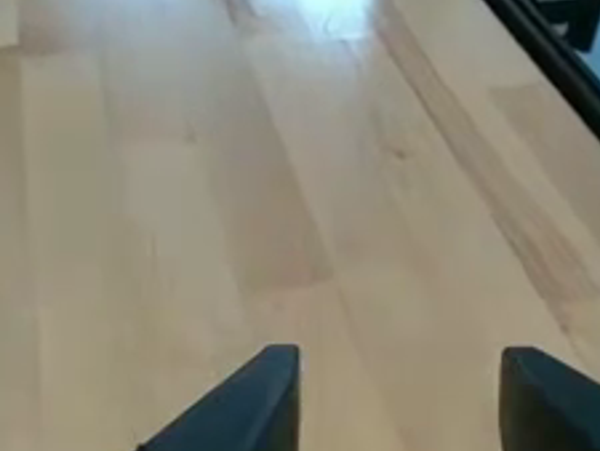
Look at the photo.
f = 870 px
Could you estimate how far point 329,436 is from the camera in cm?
35.8 centimetres
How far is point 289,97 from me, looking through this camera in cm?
53.2 centimetres
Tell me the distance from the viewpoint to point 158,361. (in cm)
38.2 centimetres
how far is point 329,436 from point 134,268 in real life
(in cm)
13.1 centimetres
